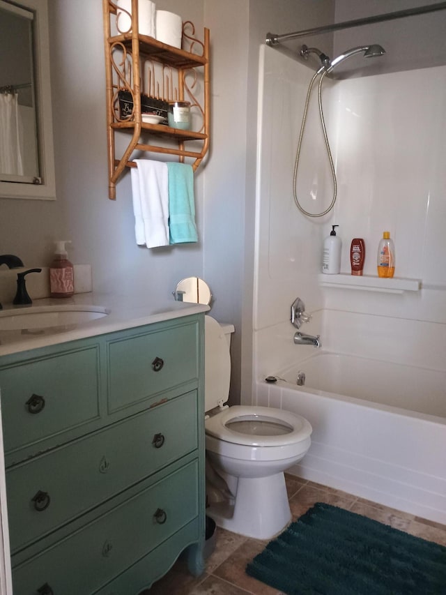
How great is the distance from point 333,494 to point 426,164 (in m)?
1.79

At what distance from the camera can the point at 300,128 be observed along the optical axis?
8.84ft

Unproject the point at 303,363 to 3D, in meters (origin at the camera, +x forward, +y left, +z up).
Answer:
(2.90, -0.45, -0.37)

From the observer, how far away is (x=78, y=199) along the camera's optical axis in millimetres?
1919

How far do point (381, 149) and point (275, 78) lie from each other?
84 cm

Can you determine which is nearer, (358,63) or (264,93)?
(264,93)

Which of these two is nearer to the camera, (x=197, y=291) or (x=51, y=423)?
(x=51, y=423)

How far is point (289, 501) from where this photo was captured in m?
2.31

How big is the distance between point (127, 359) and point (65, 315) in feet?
1.26

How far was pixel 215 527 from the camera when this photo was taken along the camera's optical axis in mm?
2016

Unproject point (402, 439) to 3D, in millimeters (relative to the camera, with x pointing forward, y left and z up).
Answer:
(2213, -772, -608)

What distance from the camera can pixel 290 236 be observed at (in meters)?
2.73

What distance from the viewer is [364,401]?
7.83 feet

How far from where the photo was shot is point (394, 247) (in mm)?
2945

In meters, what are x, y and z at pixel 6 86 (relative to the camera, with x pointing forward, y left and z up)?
(1.63, 0.69, 0.67)

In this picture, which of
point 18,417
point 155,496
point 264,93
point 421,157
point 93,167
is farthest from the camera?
point 421,157

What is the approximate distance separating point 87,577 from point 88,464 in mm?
313

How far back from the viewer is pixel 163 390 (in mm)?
1562

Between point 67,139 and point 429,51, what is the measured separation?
81.8 inches

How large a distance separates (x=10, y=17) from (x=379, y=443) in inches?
84.8

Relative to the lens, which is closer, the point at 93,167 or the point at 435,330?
the point at 93,167

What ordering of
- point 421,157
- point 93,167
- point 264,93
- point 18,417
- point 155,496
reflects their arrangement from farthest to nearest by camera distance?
point 421,157 → point 264,93 → point 93,167 → point 155,496 → point 18,417

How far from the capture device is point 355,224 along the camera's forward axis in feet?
10.1
